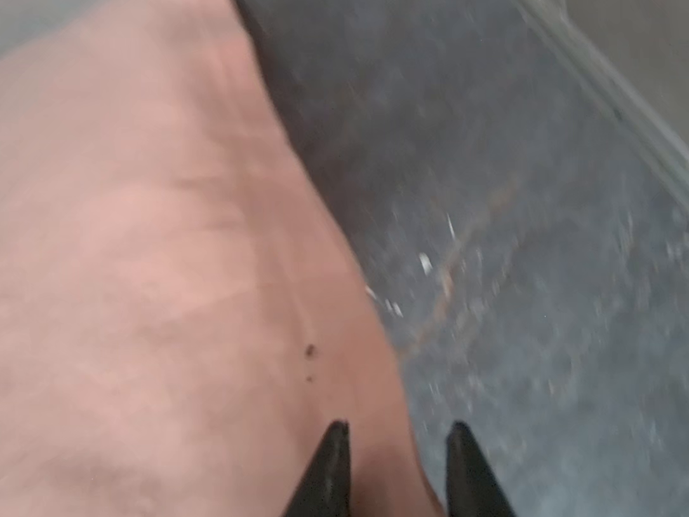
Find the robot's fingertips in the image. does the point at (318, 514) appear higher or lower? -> lower
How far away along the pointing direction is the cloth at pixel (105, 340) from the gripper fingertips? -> roughly 59mm
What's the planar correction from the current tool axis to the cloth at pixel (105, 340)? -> 107mm to the left; 28mm down
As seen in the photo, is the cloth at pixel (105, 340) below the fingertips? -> no
